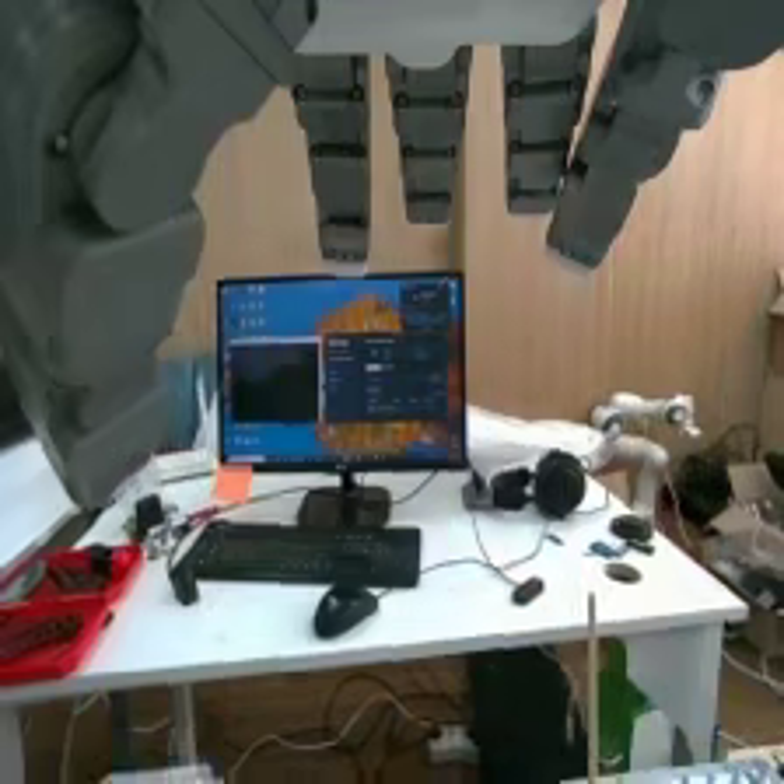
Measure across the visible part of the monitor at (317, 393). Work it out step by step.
Real size ≈ 52.6 cm
Edge pixels: (223, 396), (464, 389)
Size in pixels = √((464 − 223)² + (396 − 389)²) = 241 px
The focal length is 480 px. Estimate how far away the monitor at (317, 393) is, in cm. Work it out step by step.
Distance from the camera = focal length × real size ÷ size in pixels = 480 × 52.6 ÷ 241 = 104.8 cm
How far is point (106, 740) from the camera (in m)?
1.56
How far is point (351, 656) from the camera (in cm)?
69.3
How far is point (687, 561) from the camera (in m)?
0.87
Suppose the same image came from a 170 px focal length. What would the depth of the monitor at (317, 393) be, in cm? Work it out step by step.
Distance from the camera = focal length × real size ÷ size in pixels = 170 × 52.6 ÷ 241 = 37.1 cm
